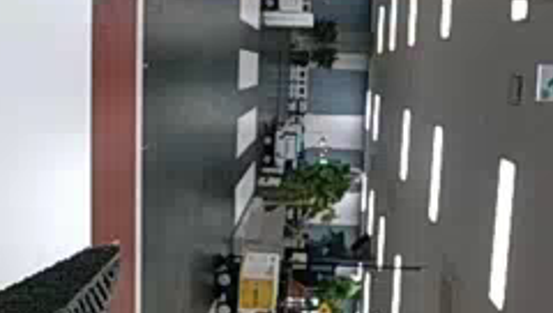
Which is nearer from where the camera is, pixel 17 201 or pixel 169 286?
pixel 17 201

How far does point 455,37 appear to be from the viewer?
5.76m

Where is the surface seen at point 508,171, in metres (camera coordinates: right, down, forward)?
(1.942, 0.128, 4.041)

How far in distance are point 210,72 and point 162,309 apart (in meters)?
2.33

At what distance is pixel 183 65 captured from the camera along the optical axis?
412.2 cm

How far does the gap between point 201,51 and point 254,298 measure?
280.6 centimetres

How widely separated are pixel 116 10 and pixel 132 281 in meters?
1.69

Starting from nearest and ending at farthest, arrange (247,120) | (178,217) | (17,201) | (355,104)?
1. (17,201)
2. (178,217)
3. (247,120)
4. (355,104)

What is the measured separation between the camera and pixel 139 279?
135.48 inches

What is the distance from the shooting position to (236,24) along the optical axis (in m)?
6.32

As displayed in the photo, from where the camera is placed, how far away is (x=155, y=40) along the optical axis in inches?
134.65

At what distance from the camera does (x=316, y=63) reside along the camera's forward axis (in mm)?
11903

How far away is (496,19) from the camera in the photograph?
171.32 inches

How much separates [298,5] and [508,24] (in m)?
5.56

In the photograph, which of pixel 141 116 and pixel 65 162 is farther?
pixel 141 116

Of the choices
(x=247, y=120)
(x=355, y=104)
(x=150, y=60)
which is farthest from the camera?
(x=355, y=104)

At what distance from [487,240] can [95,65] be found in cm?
374.2

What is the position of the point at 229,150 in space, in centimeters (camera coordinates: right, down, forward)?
(-56.9, -8.3, 629.7)

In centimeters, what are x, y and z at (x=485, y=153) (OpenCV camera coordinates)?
(201.3, -3.1, 466.0)

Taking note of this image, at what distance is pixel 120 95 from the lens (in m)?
2.92

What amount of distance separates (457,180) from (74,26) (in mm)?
5550

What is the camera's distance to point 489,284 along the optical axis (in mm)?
4493

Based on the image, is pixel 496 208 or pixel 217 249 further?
pixel 217 249
